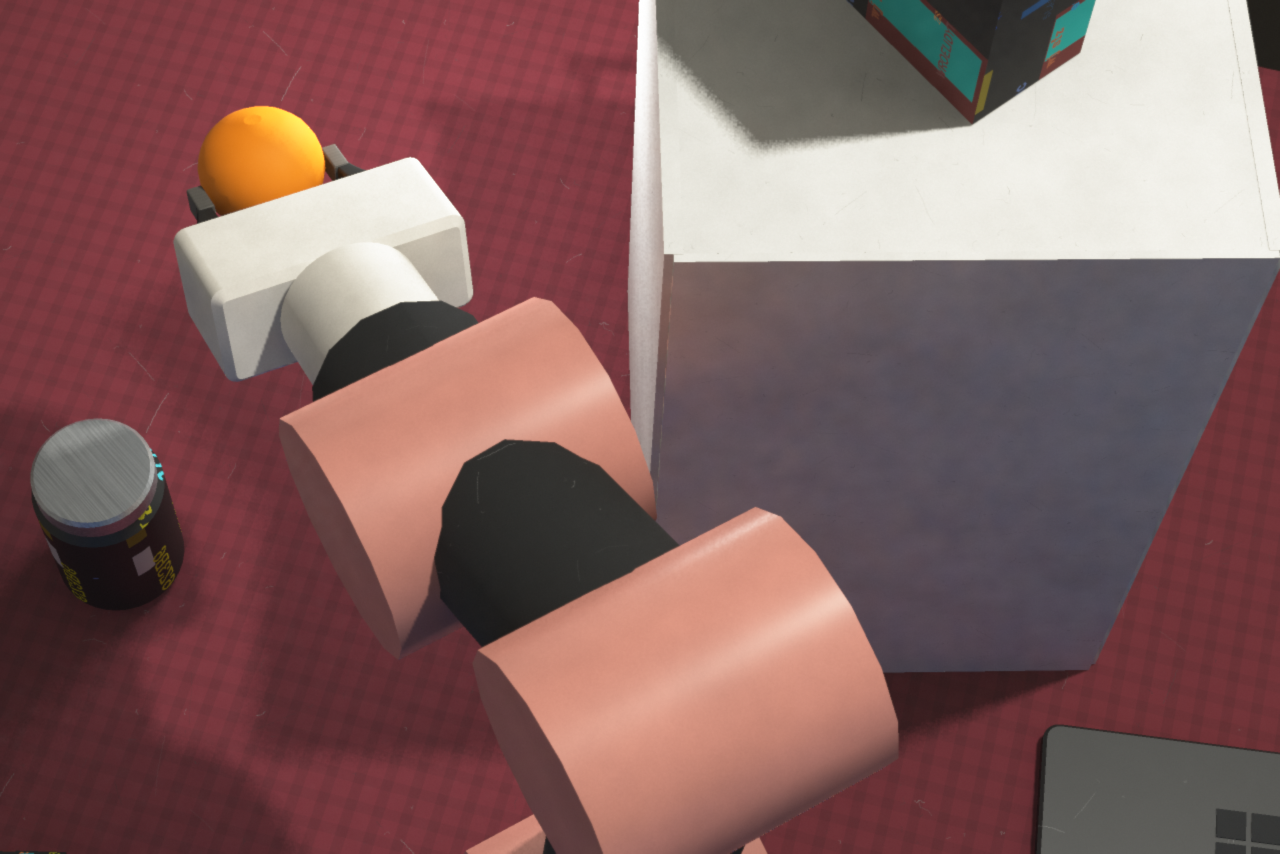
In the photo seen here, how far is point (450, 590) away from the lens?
3.221 ft

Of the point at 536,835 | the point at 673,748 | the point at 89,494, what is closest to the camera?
the point at 673,748

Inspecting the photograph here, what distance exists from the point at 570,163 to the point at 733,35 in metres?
0.494

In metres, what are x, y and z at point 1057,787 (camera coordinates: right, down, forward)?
(0.226, 0.195, 1.381)

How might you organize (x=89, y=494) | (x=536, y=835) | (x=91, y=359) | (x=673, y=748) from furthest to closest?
(x=91, y=359)
(x=89, y=494)
(x=536, y=835)
(x=673, y=748)

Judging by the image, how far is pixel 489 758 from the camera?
4.570 feet

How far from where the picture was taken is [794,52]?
42.85 inches

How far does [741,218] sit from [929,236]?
3.05 inches

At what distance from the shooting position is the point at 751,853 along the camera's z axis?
3.829 feet

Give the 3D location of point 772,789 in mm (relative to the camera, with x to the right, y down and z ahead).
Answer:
(46, 127, 892)

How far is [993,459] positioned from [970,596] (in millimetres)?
156

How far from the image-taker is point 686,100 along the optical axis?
3.527 ft

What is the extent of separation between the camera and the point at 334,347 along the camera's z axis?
106.1 cm

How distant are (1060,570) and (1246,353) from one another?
0.945 feet

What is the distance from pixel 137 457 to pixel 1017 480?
1.533ft

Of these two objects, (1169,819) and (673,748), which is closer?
(673,748)

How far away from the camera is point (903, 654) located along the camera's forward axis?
140.1 cm

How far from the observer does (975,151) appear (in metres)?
1.067

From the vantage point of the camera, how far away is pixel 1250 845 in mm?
1368

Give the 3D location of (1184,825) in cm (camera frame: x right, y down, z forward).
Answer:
(29.3, 21.4, 137.2)

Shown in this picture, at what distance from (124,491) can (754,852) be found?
40.3 centimetres

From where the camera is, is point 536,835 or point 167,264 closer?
point 536,835

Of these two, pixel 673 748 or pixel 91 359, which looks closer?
pixel 673 748
